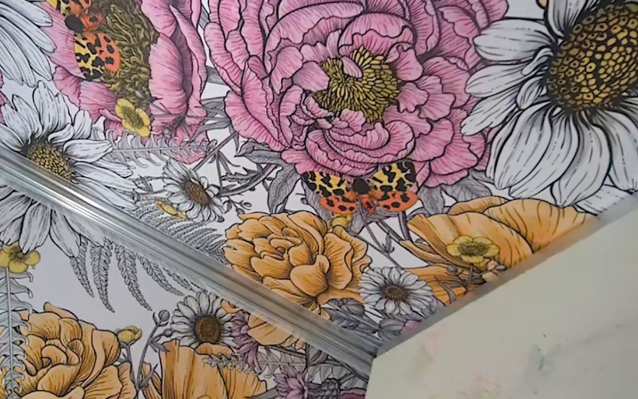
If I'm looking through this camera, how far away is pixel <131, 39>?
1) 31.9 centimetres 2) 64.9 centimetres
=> 2) 64.9 centimetres
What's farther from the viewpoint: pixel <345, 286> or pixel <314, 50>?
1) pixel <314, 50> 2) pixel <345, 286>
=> 2) pixel <345, 286>
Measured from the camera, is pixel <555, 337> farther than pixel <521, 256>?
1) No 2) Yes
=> 1) No
